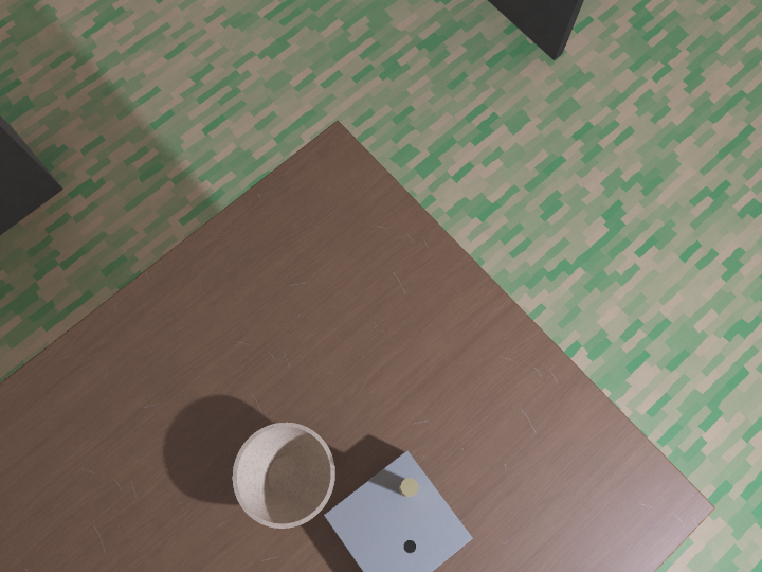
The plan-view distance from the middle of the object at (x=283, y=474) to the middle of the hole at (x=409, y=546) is 16 cm.
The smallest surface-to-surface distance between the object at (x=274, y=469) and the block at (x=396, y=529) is 1 cm.
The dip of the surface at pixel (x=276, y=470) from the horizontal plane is 1 deg.
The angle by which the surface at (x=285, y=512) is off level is 60 deg.
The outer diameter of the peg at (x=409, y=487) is 2 cm.
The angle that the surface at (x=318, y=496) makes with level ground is 63 deg.
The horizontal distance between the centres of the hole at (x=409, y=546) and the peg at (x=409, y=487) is 6 cm.
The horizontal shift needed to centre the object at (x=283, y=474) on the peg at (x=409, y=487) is 14 cm.
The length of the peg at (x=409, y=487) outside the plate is 7 cm.
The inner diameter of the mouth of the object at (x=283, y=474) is 10 cm.
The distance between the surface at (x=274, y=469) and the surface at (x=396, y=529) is 16 cm.
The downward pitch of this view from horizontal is 73 deg.
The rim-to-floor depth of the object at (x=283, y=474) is 5 cm.
